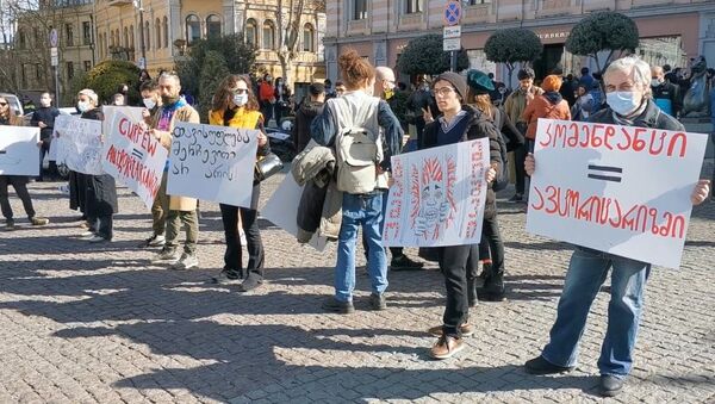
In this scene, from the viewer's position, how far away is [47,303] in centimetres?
609

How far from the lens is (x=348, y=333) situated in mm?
5137

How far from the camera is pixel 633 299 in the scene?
393 centimetres

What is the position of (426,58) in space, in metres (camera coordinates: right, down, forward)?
(2.66, -5.56, 26.98)

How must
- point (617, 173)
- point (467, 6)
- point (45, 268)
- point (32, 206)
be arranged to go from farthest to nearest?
point (467, 6) → point (32, 206) → point (45, 268) → point (617, 173)

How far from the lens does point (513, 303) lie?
229 inches

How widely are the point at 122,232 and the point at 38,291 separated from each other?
2740mm

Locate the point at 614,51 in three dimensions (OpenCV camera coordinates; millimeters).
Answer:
(8325, -4867, 22516)

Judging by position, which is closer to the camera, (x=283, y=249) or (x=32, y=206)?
(x=283, y=249)

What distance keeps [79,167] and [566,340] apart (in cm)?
676

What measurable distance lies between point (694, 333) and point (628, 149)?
1955 mm

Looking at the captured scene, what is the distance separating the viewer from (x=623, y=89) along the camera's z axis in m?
3.87

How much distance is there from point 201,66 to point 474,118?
20559mm

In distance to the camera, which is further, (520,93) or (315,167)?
(520,93)

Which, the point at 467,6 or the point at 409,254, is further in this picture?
the point at 467,6

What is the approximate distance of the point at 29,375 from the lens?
4516 mm

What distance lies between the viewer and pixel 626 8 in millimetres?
25297

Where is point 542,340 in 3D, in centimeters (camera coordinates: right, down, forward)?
(132, 98, 495)

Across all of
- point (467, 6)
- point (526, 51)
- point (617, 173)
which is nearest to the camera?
point (617, 173)

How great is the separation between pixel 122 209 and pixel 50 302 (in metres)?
5.20

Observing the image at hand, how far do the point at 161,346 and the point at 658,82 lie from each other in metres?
7.82

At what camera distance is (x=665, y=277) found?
6.55 metres

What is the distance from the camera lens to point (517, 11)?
2919cm
